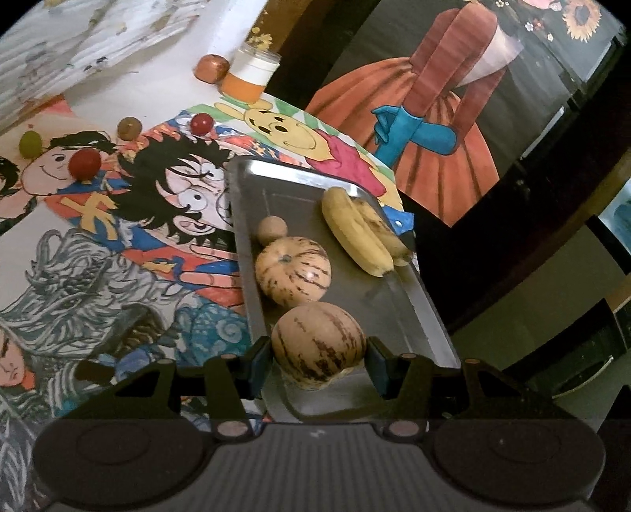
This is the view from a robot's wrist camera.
What distance is pixel (193,275) from the camera at? (Unit: inches) Roughly is fine. Format: JSON
Answer: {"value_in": 8}
How far away does pixel (192,93) sit from the point where this was shot? (Unit: inches) Roughly is fine. Format: JSON
Answer: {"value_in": 15}
Find the depth of pixel (365,147). (Unit: inches) Roughly is fine. Format: JSON
Answer: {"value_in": 30}
